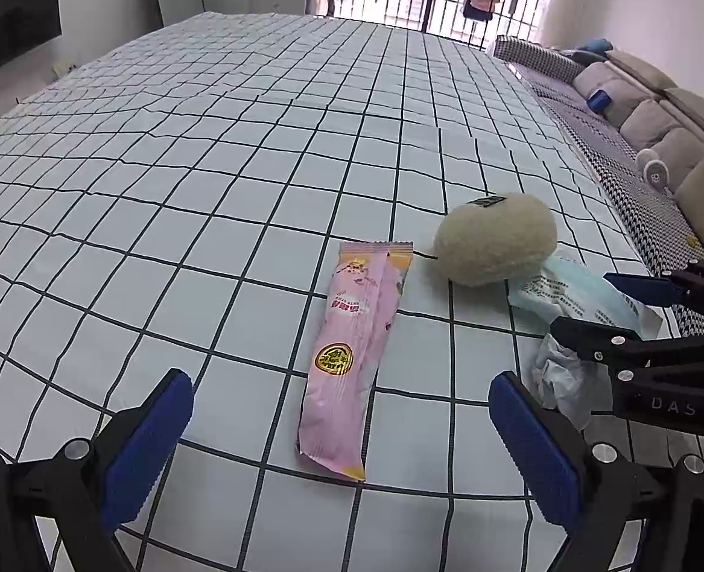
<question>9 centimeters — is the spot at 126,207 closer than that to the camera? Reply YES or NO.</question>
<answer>NO.</answer>
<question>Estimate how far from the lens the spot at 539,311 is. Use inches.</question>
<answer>About 7.3 inches.</answer>
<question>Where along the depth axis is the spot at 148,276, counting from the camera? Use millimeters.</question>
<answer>Depth: 186 millimeters.</answer>
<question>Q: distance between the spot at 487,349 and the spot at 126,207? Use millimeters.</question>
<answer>Just about 248 millimeters.</answer>
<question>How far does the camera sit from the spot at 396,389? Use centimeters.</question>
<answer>Somewhere near 16.6 centimeters.</answer>
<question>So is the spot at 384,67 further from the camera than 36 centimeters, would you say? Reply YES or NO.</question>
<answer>YES.</answer>
